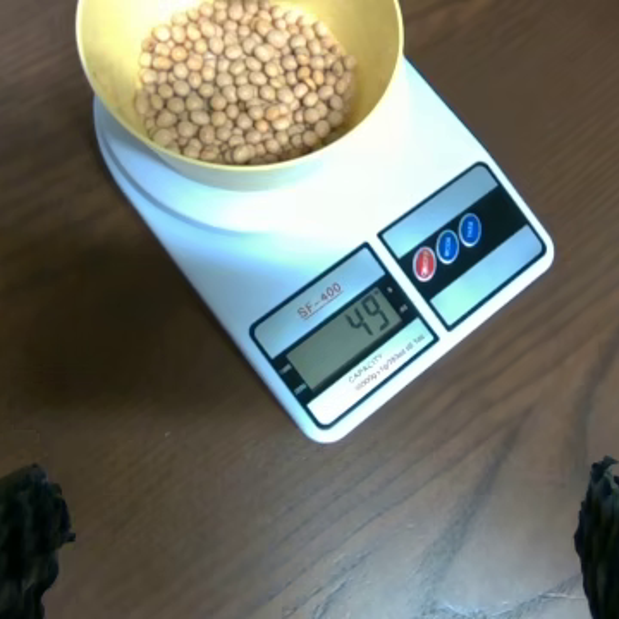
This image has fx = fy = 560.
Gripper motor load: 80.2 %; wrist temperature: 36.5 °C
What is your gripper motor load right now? My gripper motor load is 80.2 %.
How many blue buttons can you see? Two blue buttons.
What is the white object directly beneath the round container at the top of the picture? It is a digital kitchen scale.
The white rounded digital kitchen scale seen at column 341, row 207: how far above or below the gripper axis, as the wrist camera sees it? I need it in centimeters. 0.4 centimeters up
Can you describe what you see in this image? A yellowish bowl of small round tan beans sits on a white digital kitchen scale on a dark wooden surface, with black gripper fingers visible at the lower left and right edges.
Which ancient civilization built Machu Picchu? Machu Picchu was built by the Inca civilization.
